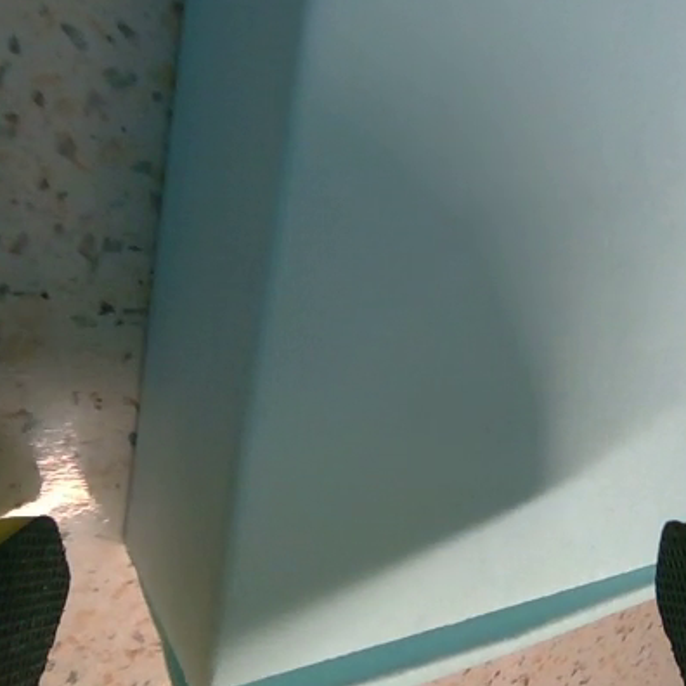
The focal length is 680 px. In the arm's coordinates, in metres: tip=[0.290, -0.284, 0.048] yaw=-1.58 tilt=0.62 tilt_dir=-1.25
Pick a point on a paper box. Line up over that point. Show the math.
Paper box: at (499, 139)
Going straight down, the gripper lands at: (360, 555)
Gap right in the picture ≈ 0.016 m
Gap up in the picture ≈ 0.056 m
Picture right, in the arm's axes = (cos(yaw), sin(yaw)) = (cos(-1.58), sin(-1.58)) = (-0.009, -1.000)
Picture up, in the arm's axes = (-sin(yaw), cos(yaw)) = (1.000, -0.009)
Move = gap right × picture right + gap up × picture up = 0.016 × (-0.009, -1.000) + 0.056 × (1.000, -0.009) = (0.056, -0.017) m
Target = tip + move = (0.290, -0.284) + (0.056, -0.017) = (0.346, -0.301) m
Distance to move = √(0.056² + (-0.017)²) = 0.059 m
Lined up before the move (within 0.02 m)? 0.059 ≥ 0.02, so no
